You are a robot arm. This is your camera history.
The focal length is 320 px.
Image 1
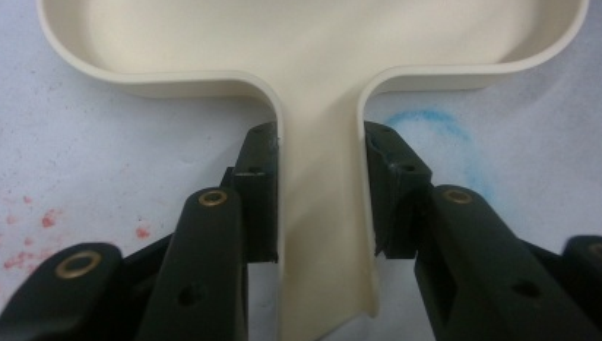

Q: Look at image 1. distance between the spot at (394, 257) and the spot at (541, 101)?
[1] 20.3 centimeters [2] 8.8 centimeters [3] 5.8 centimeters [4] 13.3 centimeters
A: 2
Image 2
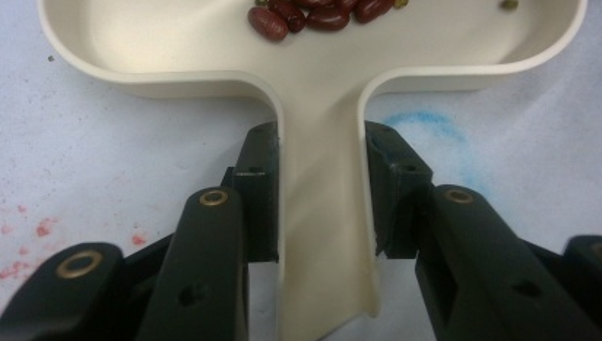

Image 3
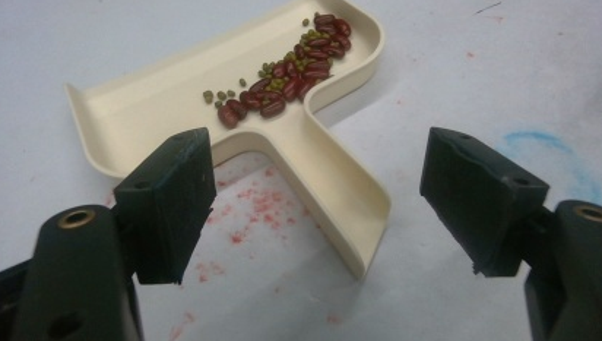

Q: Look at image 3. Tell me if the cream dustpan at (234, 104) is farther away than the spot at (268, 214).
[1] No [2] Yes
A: 2
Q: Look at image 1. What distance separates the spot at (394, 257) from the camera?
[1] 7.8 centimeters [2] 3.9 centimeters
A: 1
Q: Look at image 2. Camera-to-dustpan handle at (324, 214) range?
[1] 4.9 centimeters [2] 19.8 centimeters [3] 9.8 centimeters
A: 3
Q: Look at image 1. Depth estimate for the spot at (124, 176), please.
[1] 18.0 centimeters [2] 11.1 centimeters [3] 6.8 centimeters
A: 2
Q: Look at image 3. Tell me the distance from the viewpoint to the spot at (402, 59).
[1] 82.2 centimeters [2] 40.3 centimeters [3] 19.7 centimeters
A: 3
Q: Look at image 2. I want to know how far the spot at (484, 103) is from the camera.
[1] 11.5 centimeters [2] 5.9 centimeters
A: 1
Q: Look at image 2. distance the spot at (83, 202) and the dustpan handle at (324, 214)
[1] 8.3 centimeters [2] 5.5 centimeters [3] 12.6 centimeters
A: 1
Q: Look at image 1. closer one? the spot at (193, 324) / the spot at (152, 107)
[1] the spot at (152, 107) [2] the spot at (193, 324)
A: 2
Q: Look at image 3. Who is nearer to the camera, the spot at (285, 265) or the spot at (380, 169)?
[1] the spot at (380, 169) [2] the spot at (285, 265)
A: 2
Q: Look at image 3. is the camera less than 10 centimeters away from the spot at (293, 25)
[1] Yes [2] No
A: 2
